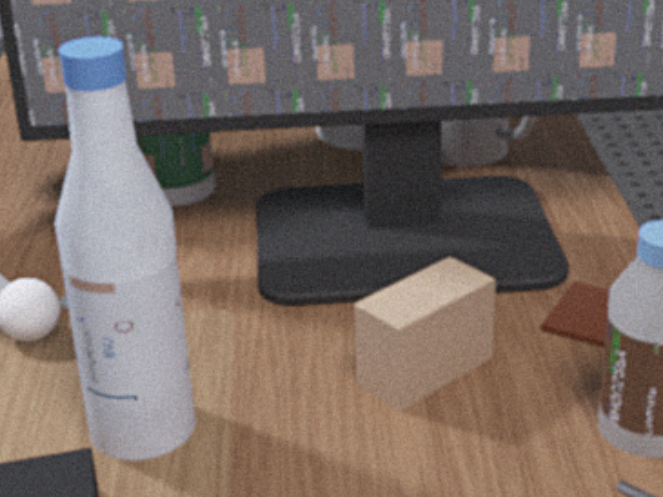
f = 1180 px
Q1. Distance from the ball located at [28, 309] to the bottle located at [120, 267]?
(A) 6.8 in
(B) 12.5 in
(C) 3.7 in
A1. (A)

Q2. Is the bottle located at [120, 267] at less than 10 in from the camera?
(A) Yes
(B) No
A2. (B)

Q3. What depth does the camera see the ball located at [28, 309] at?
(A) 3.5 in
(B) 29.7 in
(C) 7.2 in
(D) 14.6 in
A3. (B)

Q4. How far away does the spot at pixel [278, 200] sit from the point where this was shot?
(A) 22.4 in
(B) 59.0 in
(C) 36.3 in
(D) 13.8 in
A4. (C)

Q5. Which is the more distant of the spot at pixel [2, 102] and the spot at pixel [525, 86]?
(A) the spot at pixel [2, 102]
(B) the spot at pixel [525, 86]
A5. (A)

